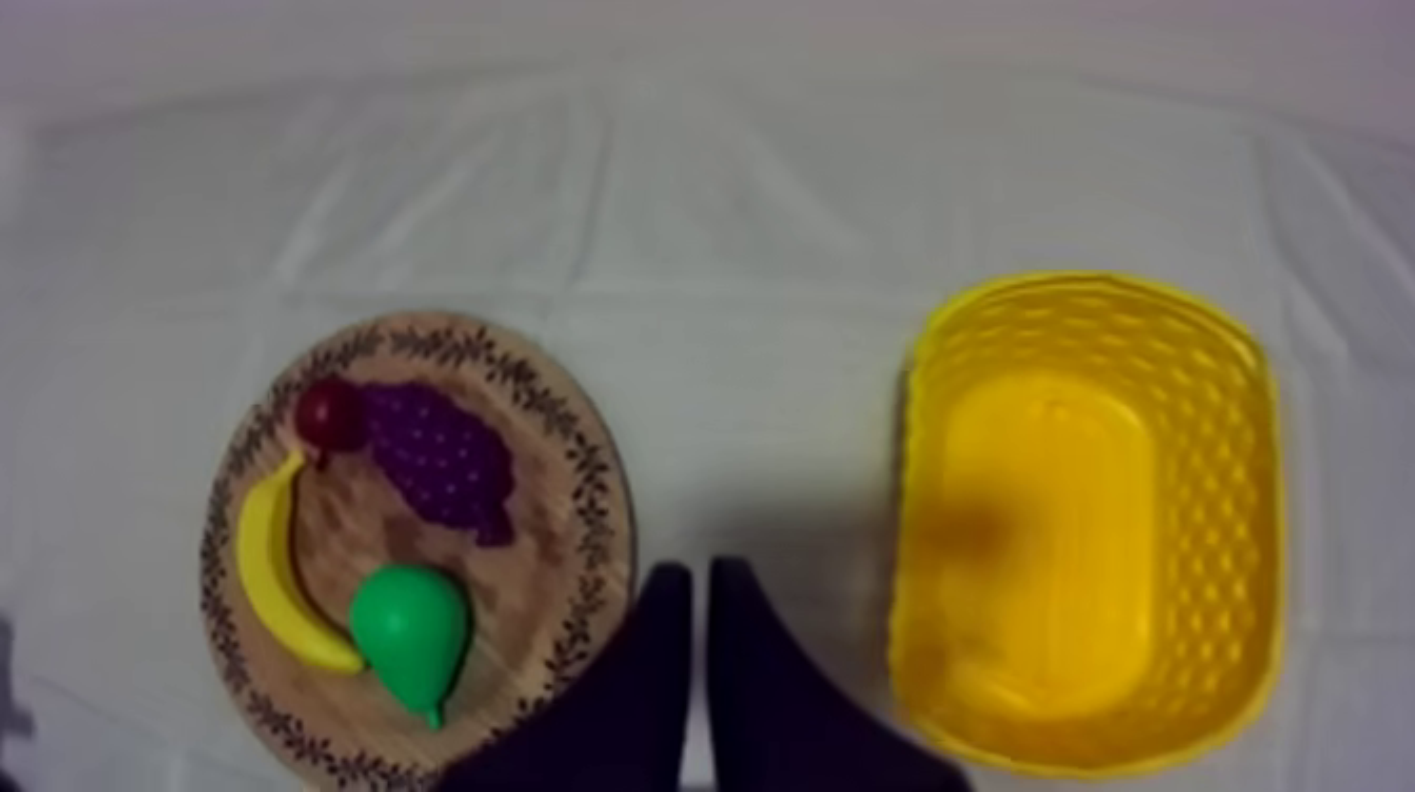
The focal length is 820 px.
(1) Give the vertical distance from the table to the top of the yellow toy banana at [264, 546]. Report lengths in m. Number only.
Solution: 0.035
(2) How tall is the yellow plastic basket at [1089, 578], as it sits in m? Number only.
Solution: 0.093
